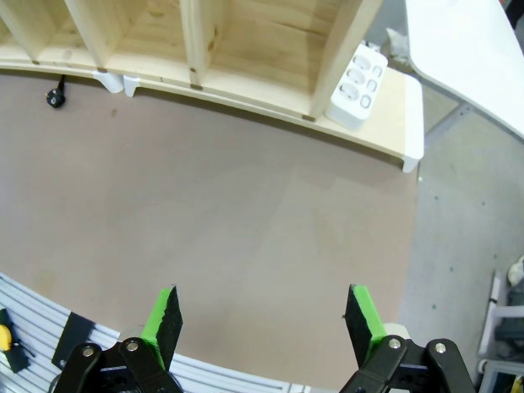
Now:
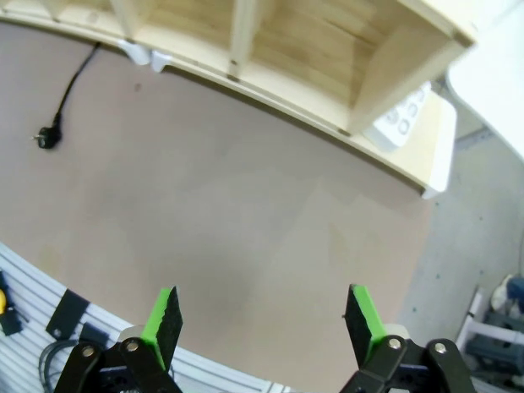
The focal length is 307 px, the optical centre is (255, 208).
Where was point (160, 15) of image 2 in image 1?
[126, 44]
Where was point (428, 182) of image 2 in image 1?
[404, 152]
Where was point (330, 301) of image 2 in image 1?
[327, 287]
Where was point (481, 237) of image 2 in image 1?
[487, 221]
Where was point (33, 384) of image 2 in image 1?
out of view
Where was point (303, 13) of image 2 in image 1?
[254, 21]
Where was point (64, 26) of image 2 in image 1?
[43, 67]
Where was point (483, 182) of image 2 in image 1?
[479, 168]
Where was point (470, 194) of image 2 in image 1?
[467, 182]
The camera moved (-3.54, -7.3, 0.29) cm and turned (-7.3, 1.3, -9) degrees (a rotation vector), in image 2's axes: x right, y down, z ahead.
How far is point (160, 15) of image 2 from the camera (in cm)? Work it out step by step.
In image 1: (126, 44)
Lens distortion: too large to triangulate
Depth by eye ≈ 42.5 cm
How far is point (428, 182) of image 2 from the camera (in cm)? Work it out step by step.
In image 1: (404, 152)
Lens distortion: too large to triangulate
Depth by eye ≈ 48.1 cm
